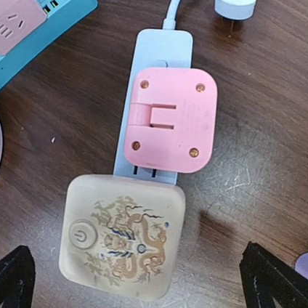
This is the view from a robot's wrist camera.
| fingertip-to-light blue power strip at <161, 54> lateral offset | right 2 cm |
| TCP correction for the pink plug at <173, 120> | right 2 cm / up 3 cm |
| the pink plug at <173, 120> distance along gripper axis | 8 cm |
| the light blue power strip at <161, 54> along-axis offset from fingertips | 12 cm |
| the light blue power strip at <161, 54> height off gripper centerline, wrist view | up 7 cm |
